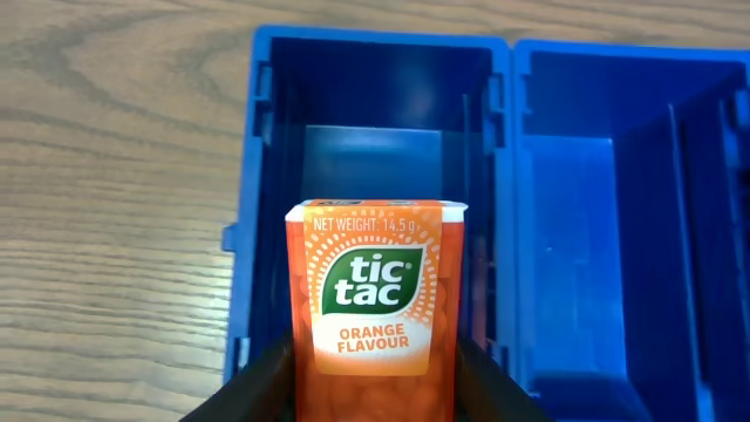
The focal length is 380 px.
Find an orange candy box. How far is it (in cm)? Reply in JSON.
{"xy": [377, 311], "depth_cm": 7.8}
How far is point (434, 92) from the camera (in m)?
0.18
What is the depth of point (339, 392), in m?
0.08
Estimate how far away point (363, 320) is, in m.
0.08
